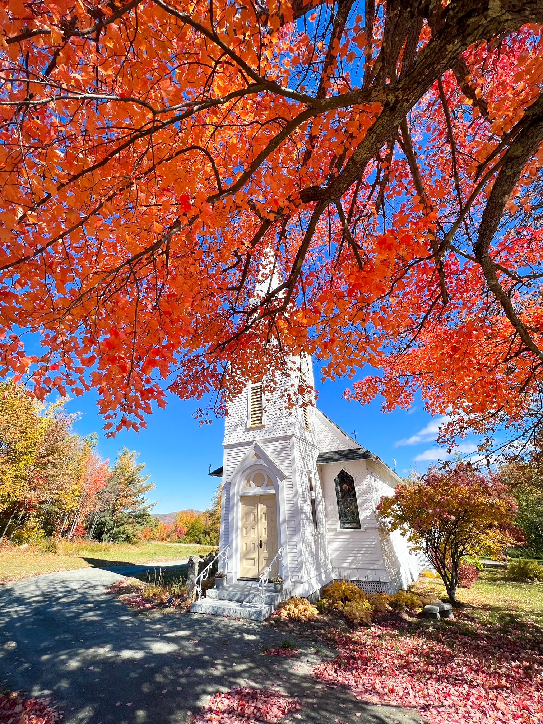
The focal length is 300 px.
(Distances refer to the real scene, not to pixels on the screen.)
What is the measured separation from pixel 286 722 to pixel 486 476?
2285 cm

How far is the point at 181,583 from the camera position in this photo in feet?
36.0

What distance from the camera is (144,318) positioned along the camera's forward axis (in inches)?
176

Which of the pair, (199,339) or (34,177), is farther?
(199,339)

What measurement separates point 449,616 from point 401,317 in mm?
8941

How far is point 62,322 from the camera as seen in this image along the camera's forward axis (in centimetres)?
300

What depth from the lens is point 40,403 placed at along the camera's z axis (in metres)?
20.3

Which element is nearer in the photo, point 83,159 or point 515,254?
point 83,159

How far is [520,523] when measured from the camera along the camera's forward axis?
2061 centimetres

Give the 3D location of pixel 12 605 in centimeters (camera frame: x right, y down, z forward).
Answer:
(-797, 751, 920)

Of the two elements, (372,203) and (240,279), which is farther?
(372,203)

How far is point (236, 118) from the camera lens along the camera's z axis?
5312 millimetres

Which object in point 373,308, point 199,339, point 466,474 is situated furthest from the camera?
point 466,474

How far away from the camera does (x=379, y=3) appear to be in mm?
4199

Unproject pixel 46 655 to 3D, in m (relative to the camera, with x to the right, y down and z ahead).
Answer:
(-4.35, 5.69, 5.78)

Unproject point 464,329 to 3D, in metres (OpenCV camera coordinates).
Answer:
(4.57, -0.77, 7.09)

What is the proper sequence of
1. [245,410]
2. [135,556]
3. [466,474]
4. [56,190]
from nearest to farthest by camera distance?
1. [56,190]
2. [466,474]
3. [245,410]
4. [135,556]

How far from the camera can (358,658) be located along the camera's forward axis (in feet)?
19.6

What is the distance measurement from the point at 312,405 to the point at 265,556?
5.78 m

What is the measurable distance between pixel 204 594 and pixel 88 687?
20.5ft

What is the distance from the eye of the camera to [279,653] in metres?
6.08

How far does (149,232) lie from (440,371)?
282 inches

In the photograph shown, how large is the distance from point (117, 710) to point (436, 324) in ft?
30.1
